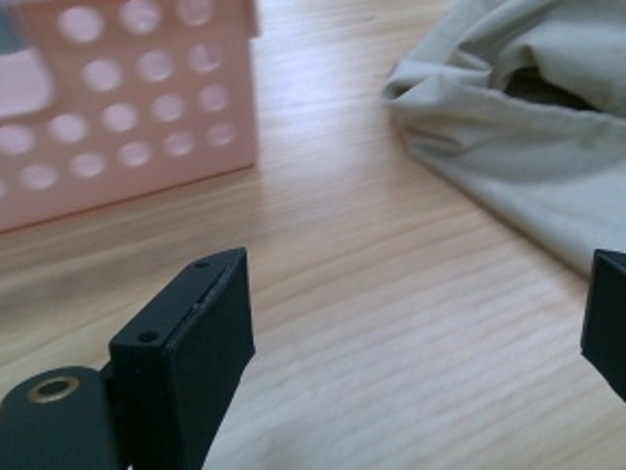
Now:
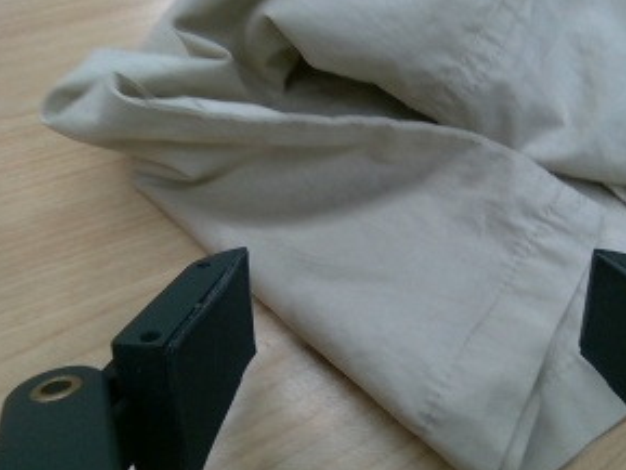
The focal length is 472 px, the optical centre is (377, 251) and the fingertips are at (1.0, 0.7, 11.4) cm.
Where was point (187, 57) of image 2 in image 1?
[463, 68]
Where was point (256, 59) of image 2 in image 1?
[499, 74]
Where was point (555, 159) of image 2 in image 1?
out of view
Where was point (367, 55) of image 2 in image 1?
[592, 75]
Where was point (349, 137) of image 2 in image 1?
[579, 127]
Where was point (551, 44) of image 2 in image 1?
out of view
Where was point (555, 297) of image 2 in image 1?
out of view
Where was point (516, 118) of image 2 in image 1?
out of view
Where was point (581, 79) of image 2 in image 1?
out of view
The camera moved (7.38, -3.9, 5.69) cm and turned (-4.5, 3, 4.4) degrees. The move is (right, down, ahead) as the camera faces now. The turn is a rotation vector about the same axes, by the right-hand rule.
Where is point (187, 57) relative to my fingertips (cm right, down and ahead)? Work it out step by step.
Match in image 1: (463, 68)
Lens distortion: small
With the camera's turn undone = (463, 68) rotated by (4.5, -3, -4.4) degrees = (424, 20)
Disparity in x = 424 − 187 = 237 px
Pixels from centre = 424 − 377 = 47 px
Depth = (focal length × move right − pixels from centre × move ahead) / disparity = (472 × 7.38 − 47 × 5.69) / 237 = (3483.36 − 267.43) / 237 = 3215.93 / 237 = 13.6 cm
Right of the camera = (x − centre x) × depth / focal length = (187 − 377) × 13.6 / 472 = -5.5 cm
Down from the camera = (y − centre y) × depth / focal length = (57 − 251) × 13.6 / 472 = -5.6 cm
Offset = (right, down, depth) − fingertips = (-5.5, -5.6, 13.6) − (1.0, 0.7, 11.4) = (-6.5, -6.3, 2.2) cm
Between the fingers? no
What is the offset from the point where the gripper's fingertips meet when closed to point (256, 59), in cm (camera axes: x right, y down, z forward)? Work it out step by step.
Match in image 1: (499, 74)
Lens distortion: small
With the camera's turn undone = (499, 74) rotated by (4.5, -3, -4.4) degrees = (461, 24)
Disparity in x = 461 − 256 = 205 px
Pixels from centre = 461 − 377 = 84 px
Depth = (focal length × move right − pixels from centre × move ahead) / disparity = (472 × 7.38 − 84 × 5.69) / 205 = (3483.36 − 477.96) / 205 = 3005.4 / 205 = 14.7 cm
Right of the camera = (x − centre x) × depth / focal length = (256 − 377) × 14.7 / 472 = -3.8 cm
Down from the camera = (y − centre y) × depth / focal length = (59 − 251) × 14.7 / 472 = -6.0 cm
Offset = (right, down, depth) − fingertips = (-3.8, -6.0, 14.7) − (1.0, 0.7, 11.4) = (-4.8, -6.7, 3.3) cm
Between the fingers? no
